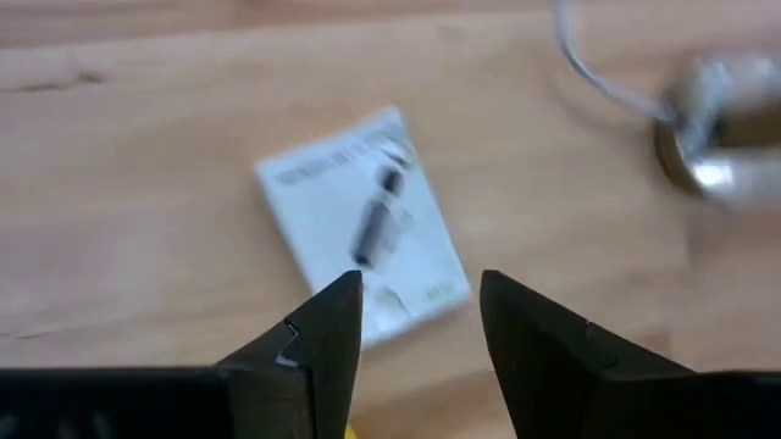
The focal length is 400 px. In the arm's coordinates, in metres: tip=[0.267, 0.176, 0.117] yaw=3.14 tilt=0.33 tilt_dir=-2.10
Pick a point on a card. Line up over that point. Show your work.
Card: pixel (364, 224)
Going straight down, the gripper lands at: (377, 243)
Offset right in the picture ≈ -0.008 m
Offset up in the picture ≈ 0.010 m
Picture right, in the arm's axes = (cos(yaw), sin(yaw)) = (cos(3.14), sin(3.14)) = (-1.000, 0.002)
Picture up, in the arm's axes = (-sin(yaw), cos(yaw)) = (-0.002, -1.000)
Move = offset right * picture right + offset up * picture up = -0.008 * (-1.000, 0.002) + 0.010 * (-0.002, -1.000) = (0.008, -0.010) m
New position = tip + move = (0.267, 0.176) + (0.008, -0.010) = (0.275, 0.166) m
Length of the move = sqrt(0.008^2 + (-0.010)^2) = 0.013 m
Lined up before moving (within 0.02 m)? 0.013 < 0.02, so yes
